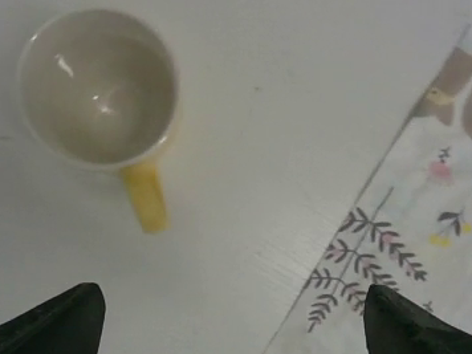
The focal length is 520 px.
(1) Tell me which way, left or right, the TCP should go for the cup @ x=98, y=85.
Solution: Left.
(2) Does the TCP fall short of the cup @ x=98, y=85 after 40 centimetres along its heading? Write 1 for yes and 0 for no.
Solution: 0
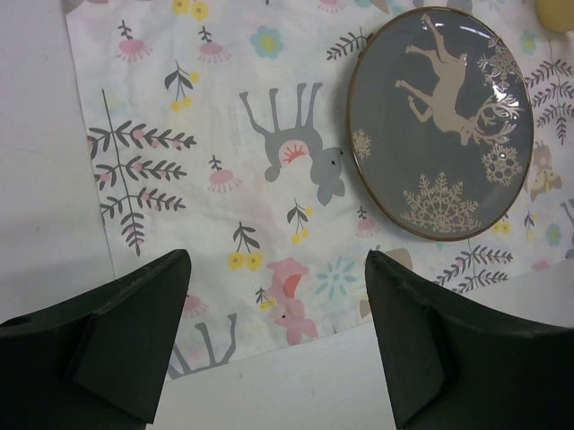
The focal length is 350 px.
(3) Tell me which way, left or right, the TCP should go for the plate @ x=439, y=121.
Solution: Right.
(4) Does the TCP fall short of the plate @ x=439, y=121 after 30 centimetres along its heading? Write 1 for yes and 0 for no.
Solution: 0
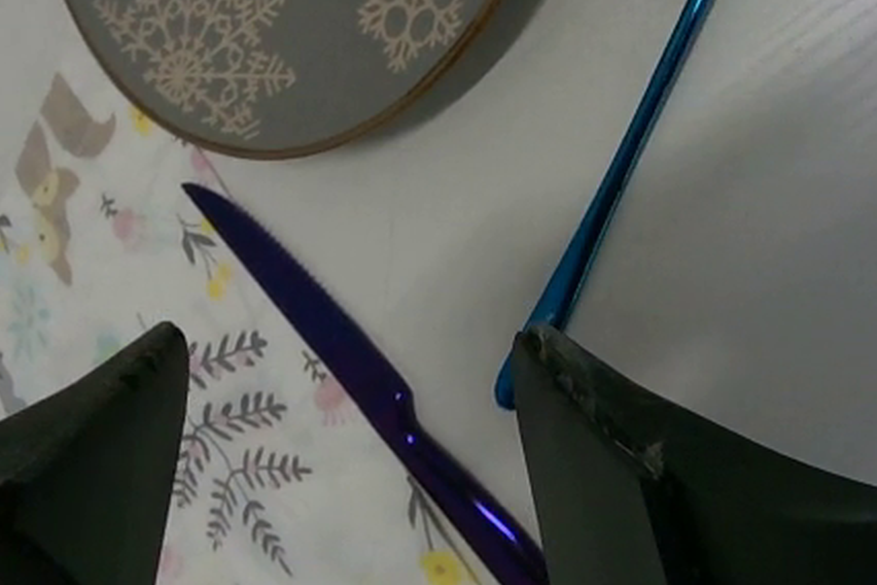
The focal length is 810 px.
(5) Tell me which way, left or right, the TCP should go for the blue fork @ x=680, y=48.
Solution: Right.
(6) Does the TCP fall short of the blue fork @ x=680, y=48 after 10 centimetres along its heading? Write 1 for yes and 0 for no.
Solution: 0
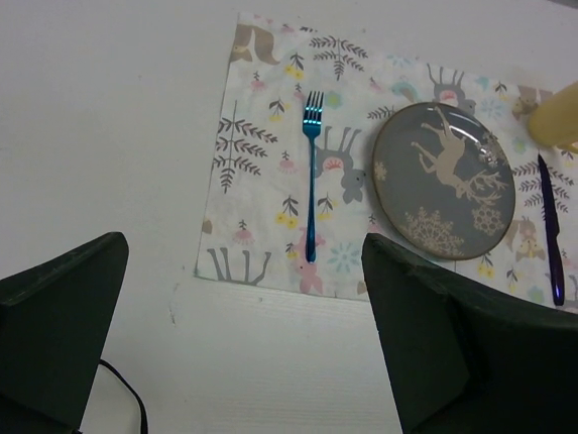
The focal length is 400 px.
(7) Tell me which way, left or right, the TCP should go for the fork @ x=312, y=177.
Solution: Right.
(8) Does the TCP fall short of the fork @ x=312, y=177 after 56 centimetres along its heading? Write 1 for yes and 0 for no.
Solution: 0
